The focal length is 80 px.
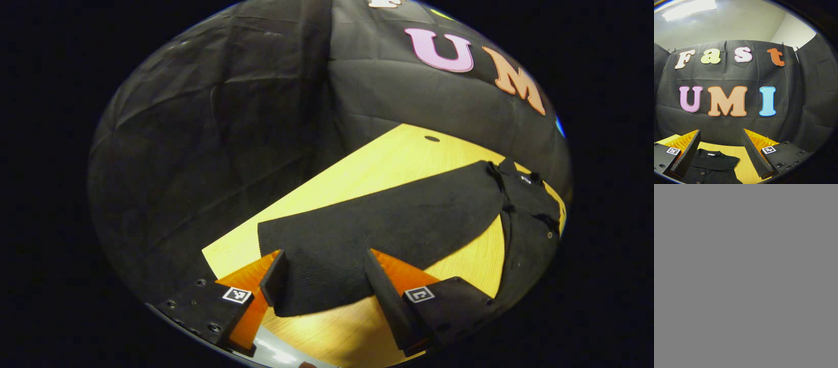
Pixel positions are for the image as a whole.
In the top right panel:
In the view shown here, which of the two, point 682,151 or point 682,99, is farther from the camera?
point 682,99

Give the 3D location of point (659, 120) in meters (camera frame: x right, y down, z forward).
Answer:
(-1.006, 0.378, 0.544)

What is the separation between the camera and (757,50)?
0.811 m

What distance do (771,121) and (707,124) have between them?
56.4 cm

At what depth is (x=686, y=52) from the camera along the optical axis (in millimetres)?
739

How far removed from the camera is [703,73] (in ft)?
2.314

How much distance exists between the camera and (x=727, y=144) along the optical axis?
623mm

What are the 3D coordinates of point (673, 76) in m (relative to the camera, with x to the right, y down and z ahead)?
(-0.774, -0.224, 0.672)

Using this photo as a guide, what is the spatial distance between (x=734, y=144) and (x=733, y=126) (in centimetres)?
21.3

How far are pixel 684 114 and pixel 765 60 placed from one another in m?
1.000

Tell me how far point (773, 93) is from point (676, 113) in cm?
95.8

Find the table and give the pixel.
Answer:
[742, 170]

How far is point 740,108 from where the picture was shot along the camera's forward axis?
67.6 centimetres

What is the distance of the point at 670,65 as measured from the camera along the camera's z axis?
688 mm

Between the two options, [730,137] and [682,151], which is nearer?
[682,151]

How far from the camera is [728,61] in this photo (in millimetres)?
759

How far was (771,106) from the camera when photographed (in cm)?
70.8

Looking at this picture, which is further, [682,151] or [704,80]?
[704,80]
